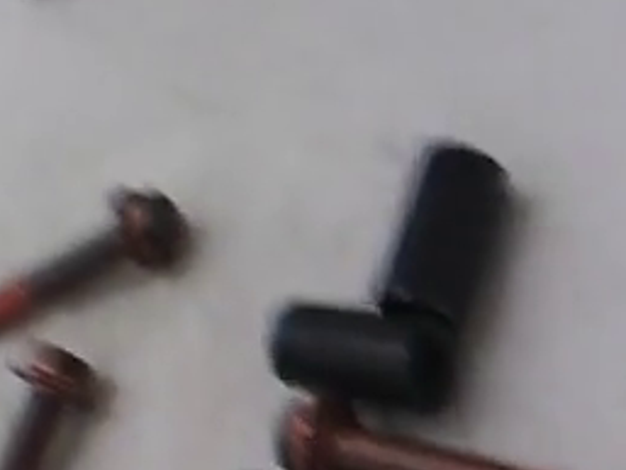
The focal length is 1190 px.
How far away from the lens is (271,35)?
32.3cm

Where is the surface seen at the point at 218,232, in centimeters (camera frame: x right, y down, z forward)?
(-2.3, -0.1, 29.4)

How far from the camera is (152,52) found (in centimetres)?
34.7

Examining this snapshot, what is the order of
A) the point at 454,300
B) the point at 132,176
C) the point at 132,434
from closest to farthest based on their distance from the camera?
the point at 454,300
the point at 132,434
the point at 132,176

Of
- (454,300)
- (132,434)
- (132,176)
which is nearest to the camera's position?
(454,300)

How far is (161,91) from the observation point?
0.335 m

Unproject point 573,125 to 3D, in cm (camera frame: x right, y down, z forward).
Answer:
(5.4, -2.3, 25.7)

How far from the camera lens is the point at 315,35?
1.030ft

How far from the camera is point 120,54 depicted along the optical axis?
13.94 inches

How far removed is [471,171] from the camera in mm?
247

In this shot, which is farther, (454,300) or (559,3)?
(559,3)

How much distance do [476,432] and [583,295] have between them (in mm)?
33

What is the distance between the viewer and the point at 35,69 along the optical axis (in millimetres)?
374

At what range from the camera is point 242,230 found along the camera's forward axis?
290mm

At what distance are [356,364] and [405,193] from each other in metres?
0.052

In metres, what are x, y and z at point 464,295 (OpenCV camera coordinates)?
(0.029, 0.012, 0.234)

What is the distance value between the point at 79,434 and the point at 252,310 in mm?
52

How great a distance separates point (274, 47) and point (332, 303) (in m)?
0.096

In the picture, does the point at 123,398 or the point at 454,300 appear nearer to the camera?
the point at 454,300

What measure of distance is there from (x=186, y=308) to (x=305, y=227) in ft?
0.115

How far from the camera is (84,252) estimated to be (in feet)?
0.995

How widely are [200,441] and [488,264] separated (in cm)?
7.4
